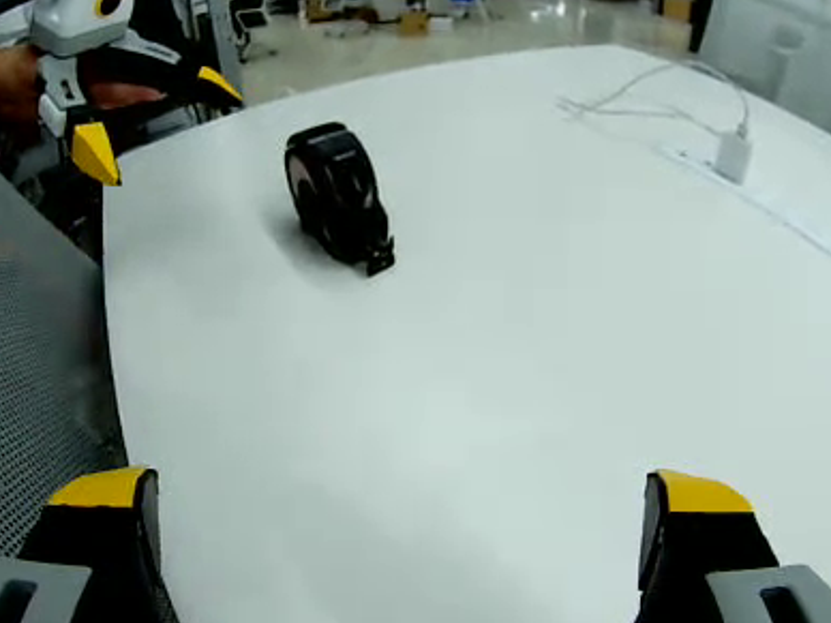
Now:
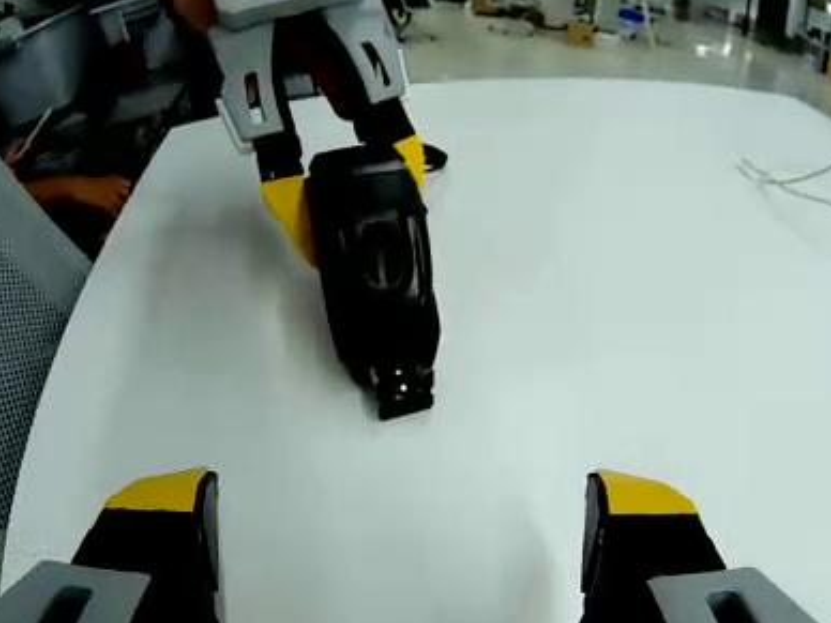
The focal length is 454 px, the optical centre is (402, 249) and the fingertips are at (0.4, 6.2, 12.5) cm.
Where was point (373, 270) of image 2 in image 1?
[348, 188]
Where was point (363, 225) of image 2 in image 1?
[339, 159]
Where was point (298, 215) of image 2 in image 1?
[290, 172]
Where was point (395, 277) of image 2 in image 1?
[367, 185]
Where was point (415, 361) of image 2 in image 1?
[378, 238]
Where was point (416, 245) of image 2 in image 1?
[368, 170]
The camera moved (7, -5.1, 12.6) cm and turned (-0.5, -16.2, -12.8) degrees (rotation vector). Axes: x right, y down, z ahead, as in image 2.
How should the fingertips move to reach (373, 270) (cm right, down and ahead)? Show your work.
Same point in image 1: (348, 188)
Lens distortion: small
With the camera's turn undone = (348, 188) rotated by (0.5, 16.2, 12.8) degrees = (492, 187)
Shift in x = 492 - 373 = 119 px
Pixels from centre = 492 - 402 = 90 px
Depth = (focal length * move right - pixels from centre * move ahead) / shift = (454 * 7 - 90 * 12.6) / 119 = (3178 - 1134) / 119 = 2044 / 119 = 17.2 cm
Right of the camera = (x - centre x) * depth / focal length = (373 - 402) * 17.2 / 454 = -1.1 cm
Down from the camera = (y - centre y) * depth / focal length = (270 - 249) * 17.2 / 454 = 0.8 cm
Offset = (right, down, depth) - fingertips = (-1.1, 0.8, 17.2) - (0.4, 6.2, 12.5) = (-1.5, -5.4, 4.7) cm
Would closing now pinch that exact spot? no
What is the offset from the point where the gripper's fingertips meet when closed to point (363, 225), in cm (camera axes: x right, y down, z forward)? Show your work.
Same point in image 1: (339, 159)
Lens distortion: small
With the camera's turn undone = (339, 159) rotated by (0.5, 16.2, 12.8) degrees = (489, 157)
Shift in x = 489 - 363 = 126 px
Pixels from centre = 489 - 402 = 87 px
Depth = (focal length * move right - pixels from centre * move ahead) / shift = (454 * 7 - 87 * 12.6) / 126 = (3178 - 1096.2) / 126 = 2081.8 / 126 = 16.5 cm
Right of the camera = (x - centre x) * depth / focal length = (363 - 402) * 16.5 / 454 = -1.4 cm
Down from the camera = (y - centre y) * depth / focal length = (225 - 249) * 16.5 / 454 = -0.9 cm
Offset = (right, down, depth) - fingertips = (-1.4, -0.9, 16.5) - (0.4, 6.2, 12.5) = (-1.8, -7.1, 4.0) cm
Would closing now pinch that exact spot? no
